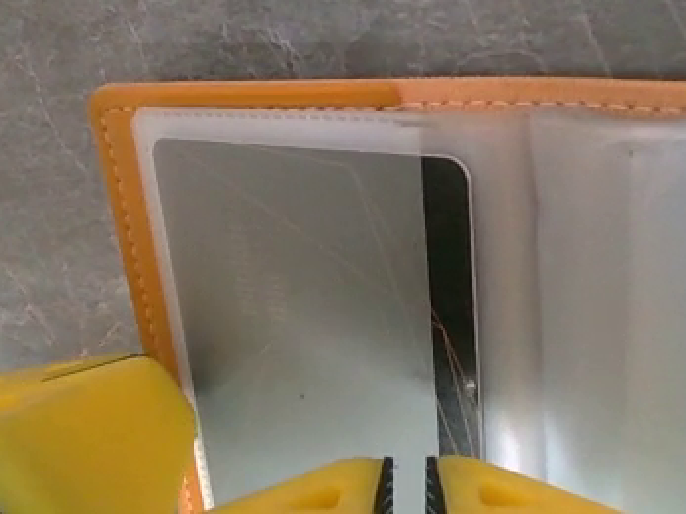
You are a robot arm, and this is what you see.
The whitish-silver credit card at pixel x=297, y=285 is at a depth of 11.3 centimetres.
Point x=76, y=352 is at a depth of 17.2 centimetres.
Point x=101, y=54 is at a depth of 13.5 centimetres.
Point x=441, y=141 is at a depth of 9.2 centimetres.
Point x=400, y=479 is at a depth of 11.4 centimetres.
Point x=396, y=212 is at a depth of 9.9 centimetres.
